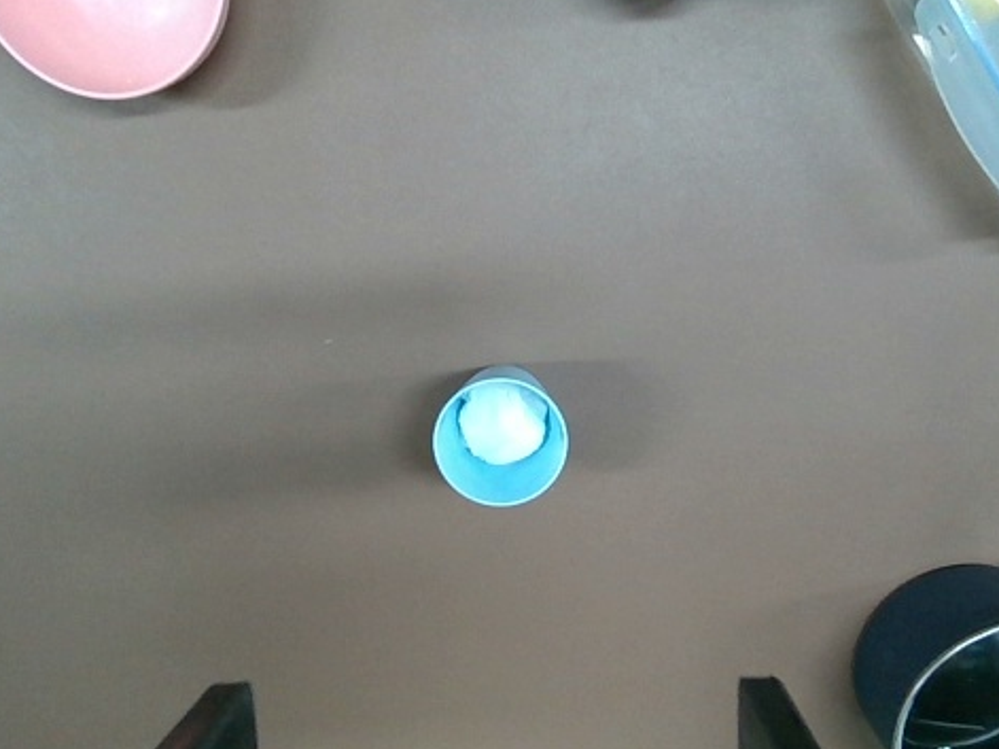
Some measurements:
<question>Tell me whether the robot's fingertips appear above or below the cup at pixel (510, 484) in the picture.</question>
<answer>Below</answer>
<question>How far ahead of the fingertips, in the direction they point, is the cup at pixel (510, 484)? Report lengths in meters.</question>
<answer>0.334</answer>
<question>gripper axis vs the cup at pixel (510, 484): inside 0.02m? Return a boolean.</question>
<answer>False</answer>
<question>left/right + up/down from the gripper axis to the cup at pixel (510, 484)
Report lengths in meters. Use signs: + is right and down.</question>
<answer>(-0.013, 0.036)</answer>
